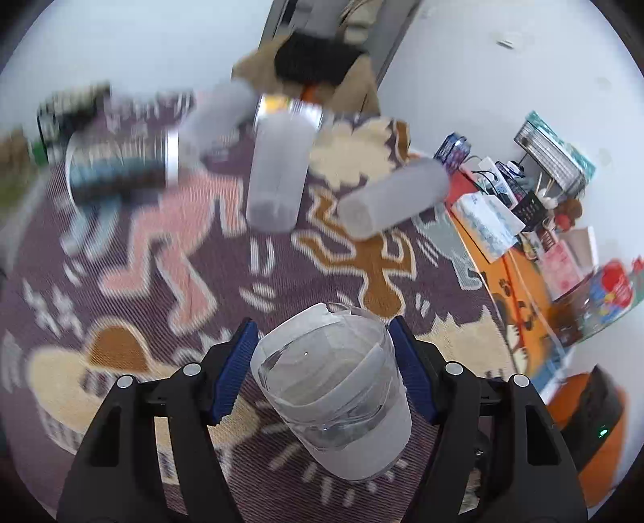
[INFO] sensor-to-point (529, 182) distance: 54.8 centimeters
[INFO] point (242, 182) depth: 29.8 centimeters
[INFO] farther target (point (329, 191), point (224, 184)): point (329, 191)
